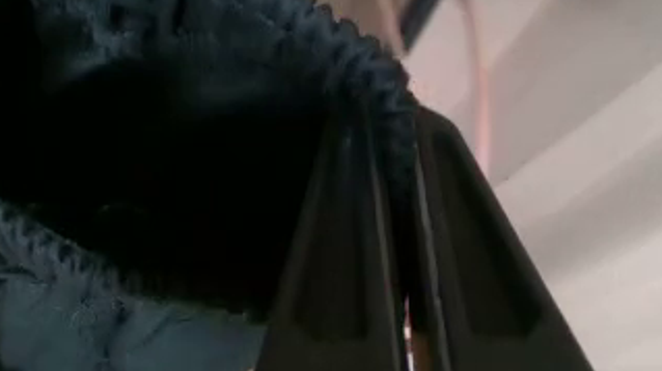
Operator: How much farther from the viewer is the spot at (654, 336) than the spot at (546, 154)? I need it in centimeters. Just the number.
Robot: 18.4
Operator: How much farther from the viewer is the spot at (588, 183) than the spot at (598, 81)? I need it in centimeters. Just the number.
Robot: 14.1
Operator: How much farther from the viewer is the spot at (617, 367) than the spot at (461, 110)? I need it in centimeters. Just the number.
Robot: 27.4
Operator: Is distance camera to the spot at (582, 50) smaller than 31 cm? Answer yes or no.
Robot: no
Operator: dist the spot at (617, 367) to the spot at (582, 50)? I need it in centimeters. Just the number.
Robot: 70.8
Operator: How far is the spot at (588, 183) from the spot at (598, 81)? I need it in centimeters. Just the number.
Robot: 18.3
